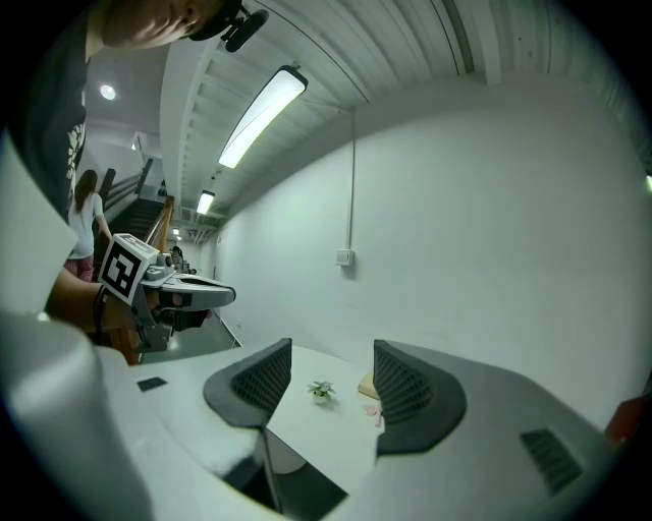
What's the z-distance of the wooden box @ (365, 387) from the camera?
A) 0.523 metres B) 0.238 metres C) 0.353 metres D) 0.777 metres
A

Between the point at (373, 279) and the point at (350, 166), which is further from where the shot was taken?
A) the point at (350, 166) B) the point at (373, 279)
A

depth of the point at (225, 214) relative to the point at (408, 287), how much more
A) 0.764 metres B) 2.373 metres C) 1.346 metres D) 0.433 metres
B

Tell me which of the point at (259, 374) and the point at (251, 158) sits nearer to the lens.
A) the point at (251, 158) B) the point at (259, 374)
B

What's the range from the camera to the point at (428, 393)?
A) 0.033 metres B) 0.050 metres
B

